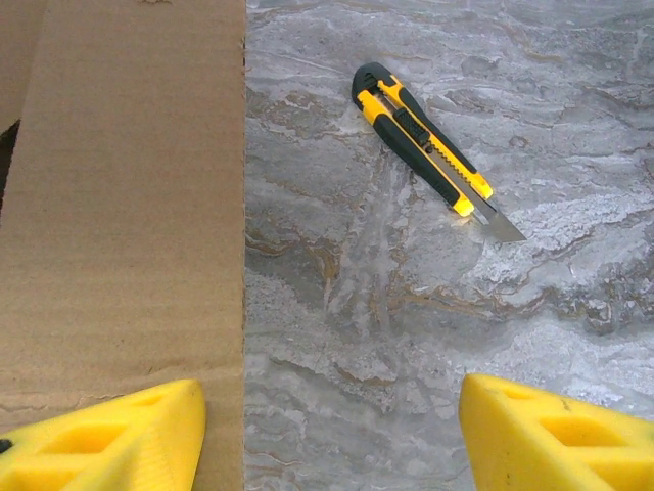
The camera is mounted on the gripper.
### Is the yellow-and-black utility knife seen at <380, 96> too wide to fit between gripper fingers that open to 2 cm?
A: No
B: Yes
B

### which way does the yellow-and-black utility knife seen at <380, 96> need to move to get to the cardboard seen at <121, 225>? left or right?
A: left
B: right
A

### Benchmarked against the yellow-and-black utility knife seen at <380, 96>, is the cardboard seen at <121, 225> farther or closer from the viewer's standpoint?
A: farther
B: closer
B

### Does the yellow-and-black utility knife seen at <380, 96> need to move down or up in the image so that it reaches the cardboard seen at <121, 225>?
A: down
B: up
A

